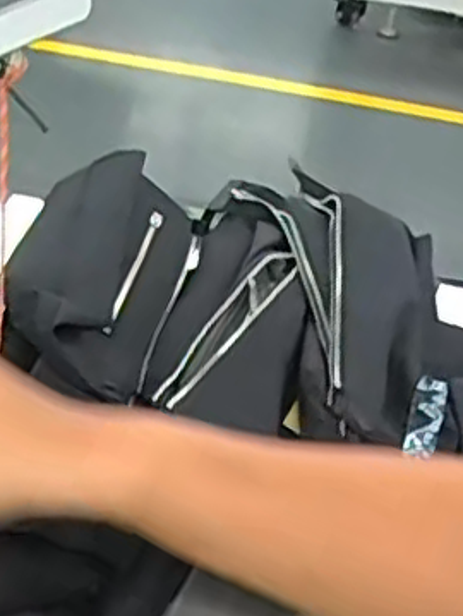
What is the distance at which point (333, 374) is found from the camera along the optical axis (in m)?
0.637

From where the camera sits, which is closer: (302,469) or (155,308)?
(302,469)

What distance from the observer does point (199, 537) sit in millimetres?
403

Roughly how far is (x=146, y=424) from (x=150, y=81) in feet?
7.200

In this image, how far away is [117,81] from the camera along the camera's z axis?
2516mm

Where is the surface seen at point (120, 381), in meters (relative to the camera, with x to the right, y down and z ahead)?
(-0.069, 0.046, 0.602)

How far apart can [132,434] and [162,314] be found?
0.921 ft

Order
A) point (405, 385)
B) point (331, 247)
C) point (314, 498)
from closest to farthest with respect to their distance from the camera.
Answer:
point (314, 498) < point (405, 385) < point (331, 247)

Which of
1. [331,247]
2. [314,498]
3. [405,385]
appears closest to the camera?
[314,498]

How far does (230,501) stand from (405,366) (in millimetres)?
298

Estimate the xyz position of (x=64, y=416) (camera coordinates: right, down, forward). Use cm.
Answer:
(-7.1, 4.6, 40.9)

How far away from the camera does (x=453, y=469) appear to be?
401 mm

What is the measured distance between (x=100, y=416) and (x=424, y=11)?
2.525m

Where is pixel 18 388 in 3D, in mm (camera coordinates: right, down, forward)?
(-93, 35, 418)

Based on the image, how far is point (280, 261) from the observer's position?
0.709 m

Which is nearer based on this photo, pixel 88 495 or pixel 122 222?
pixel 88 495

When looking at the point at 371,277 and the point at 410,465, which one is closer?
the point at 410,465

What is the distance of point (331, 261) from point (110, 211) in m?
0.169

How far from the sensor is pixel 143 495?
1.289ft

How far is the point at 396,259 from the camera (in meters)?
0.726

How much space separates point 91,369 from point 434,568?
267 mm

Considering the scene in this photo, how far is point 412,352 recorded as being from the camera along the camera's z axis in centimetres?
67.5

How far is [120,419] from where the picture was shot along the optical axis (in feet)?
1.344
